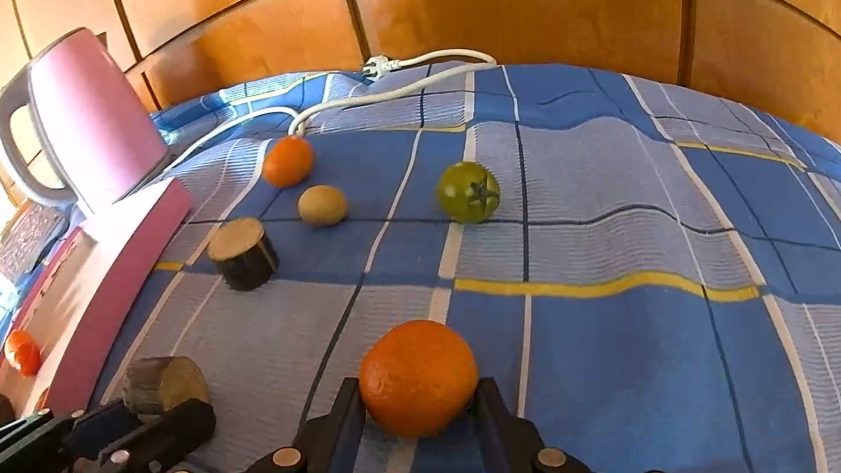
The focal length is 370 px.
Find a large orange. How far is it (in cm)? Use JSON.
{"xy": [420, 372], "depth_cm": 10.3}
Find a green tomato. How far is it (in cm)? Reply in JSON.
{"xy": [466, 190], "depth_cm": 17.7}
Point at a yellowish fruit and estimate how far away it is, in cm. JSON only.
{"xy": [321, 206], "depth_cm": 20.3}
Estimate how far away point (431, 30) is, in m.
0.340
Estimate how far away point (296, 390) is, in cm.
14.0
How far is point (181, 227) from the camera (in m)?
0.247
